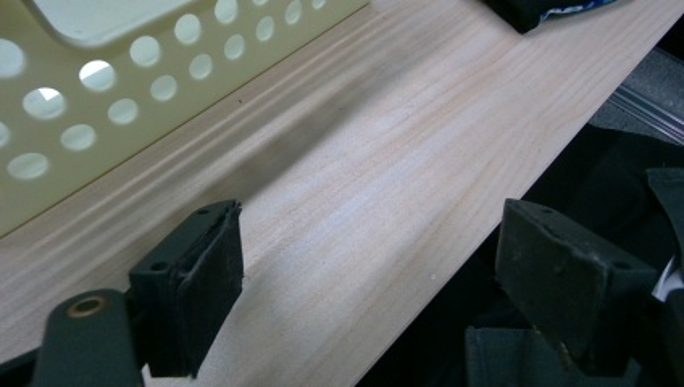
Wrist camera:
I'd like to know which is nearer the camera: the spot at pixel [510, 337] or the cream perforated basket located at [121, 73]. the cream perforated basket located at [121, 73]
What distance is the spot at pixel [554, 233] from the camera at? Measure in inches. around 3.0 in
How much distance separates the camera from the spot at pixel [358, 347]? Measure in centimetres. around 9.9 cm
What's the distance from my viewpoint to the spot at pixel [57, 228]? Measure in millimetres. around 107 mm
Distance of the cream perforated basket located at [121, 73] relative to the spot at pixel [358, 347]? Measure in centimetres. around 10.4 cm
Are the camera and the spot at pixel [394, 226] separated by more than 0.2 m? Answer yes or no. no
